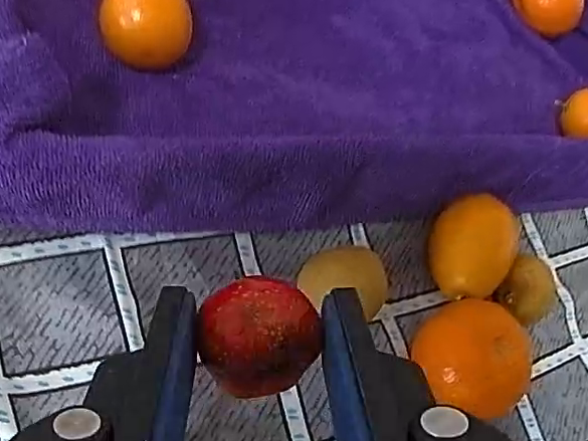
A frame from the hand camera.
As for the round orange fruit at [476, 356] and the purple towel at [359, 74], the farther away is the purple towel.
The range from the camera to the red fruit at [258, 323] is eleven centimetres.
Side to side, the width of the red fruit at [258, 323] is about two centimetres.
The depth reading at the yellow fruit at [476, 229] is twenty centimetres.
